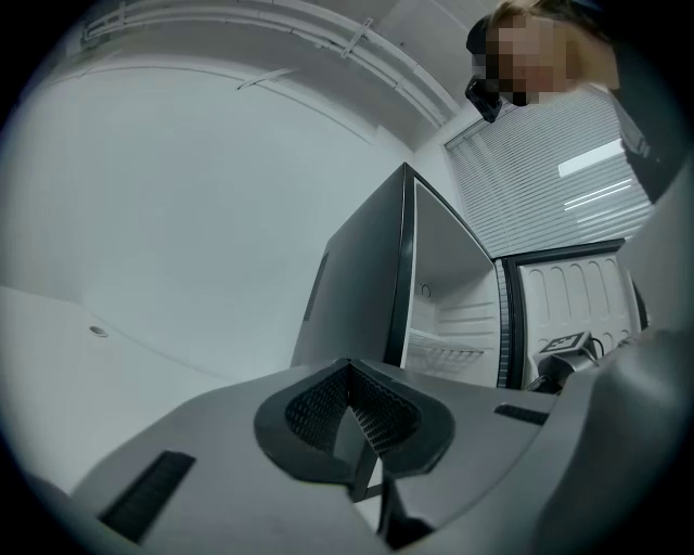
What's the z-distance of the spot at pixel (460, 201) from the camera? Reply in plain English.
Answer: 0.691m or so.
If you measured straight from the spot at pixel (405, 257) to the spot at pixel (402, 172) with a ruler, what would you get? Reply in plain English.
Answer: 0.159m
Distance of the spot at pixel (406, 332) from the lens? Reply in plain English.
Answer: It's 0.151m away.
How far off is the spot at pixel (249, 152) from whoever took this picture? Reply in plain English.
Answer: Around 0.501m.
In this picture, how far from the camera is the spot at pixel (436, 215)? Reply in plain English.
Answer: Somewhere near 0.284m.
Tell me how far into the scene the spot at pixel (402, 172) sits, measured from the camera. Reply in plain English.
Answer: The depth is 0.229m.
